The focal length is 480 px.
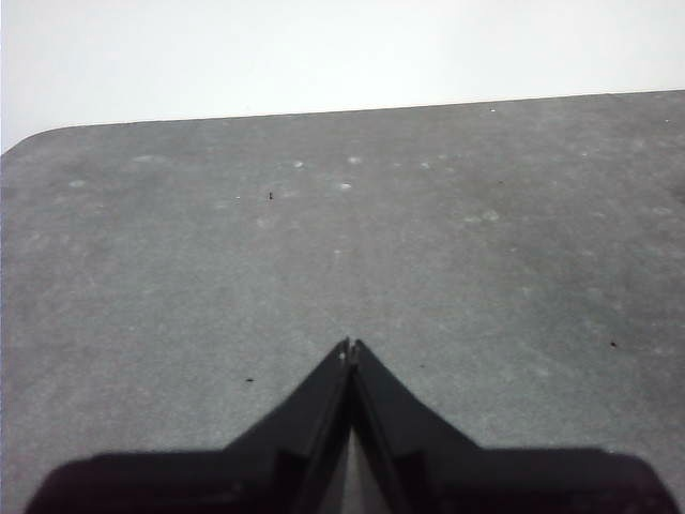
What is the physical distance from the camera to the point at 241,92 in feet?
2.322

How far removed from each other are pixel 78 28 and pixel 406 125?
0.452 metres

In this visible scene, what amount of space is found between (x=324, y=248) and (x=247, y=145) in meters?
0.283

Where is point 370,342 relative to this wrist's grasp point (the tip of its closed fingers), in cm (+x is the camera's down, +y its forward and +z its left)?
(2.7, 17.5, -1.3)

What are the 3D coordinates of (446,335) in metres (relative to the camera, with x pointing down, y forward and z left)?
(0.050, 0.310, -0.061)

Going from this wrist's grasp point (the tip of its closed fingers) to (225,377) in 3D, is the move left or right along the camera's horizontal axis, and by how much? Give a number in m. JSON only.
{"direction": "left", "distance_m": 0.074}

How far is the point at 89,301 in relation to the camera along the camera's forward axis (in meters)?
0.355

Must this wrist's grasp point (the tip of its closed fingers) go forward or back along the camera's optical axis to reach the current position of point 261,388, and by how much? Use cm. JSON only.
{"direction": "forward", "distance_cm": 14.7}

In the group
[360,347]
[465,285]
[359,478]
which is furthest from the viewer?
[465,285]

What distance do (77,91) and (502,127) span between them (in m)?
0.589

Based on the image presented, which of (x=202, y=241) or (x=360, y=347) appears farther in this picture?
(x=202, y=241)

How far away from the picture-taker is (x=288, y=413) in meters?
0.090

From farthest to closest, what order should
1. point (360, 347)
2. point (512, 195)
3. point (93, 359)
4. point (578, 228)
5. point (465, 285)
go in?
point (512, 195) > point (578, 228) > point (465, 285) > point (93, 359) > point (360, 347)

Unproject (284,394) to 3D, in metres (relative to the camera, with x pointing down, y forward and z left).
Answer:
(0.077, 0.275, 0.038)

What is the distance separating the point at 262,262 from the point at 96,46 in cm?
47.5

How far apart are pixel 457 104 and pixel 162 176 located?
1.466 ft

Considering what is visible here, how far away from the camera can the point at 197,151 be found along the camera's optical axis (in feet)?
2.010

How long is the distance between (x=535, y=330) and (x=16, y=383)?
1.046 feet

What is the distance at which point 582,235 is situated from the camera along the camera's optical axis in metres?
0.409

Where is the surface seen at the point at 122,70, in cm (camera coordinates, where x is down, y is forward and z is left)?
(-26.0, 67.6, 31.5)

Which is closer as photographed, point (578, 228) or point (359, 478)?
point (359, 478)

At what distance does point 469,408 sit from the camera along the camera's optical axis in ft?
0.859

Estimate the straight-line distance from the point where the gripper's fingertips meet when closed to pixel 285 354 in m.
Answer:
0.177

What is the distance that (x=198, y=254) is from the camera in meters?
0.405

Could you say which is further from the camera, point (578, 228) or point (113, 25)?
point (113, 25)

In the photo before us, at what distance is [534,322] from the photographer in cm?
31.9

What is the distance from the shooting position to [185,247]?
41.6 centimetres
